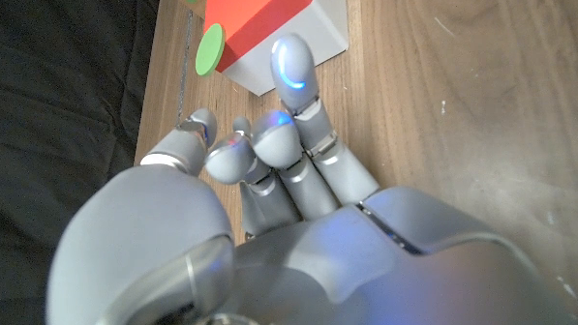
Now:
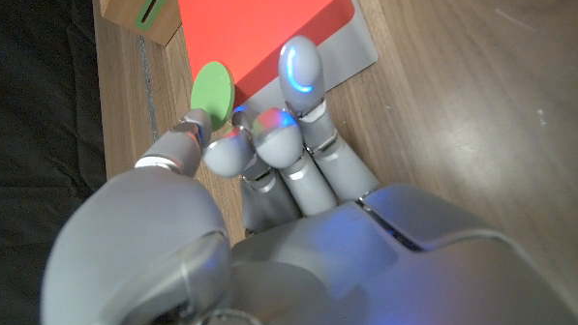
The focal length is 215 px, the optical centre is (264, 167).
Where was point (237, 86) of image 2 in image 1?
[227, 43]
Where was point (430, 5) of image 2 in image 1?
[393, 8]
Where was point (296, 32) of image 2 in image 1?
[267, 5]
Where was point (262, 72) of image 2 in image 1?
[246, 35]
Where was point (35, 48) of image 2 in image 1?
[109, 6]
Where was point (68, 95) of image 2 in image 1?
[125, 49]
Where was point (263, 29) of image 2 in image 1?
[250, 1]
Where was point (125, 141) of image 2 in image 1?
[159, 96]
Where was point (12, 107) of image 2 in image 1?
[82, 49]
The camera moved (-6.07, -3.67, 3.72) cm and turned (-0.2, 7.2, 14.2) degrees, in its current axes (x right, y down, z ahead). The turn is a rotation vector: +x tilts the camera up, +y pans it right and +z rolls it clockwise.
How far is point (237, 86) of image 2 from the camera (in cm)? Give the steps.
Match in image 1: (227, 43)
Lens distortion: small, but non-square pixels can throw off triangulation
Depth by eye ≈ 14.6 cm
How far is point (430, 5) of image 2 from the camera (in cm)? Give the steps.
Match in image 1: (393, 8)
Lens distortion: small, but non-square pixels can throw off triangulation
Depth by eye ≈ 14.2 cm
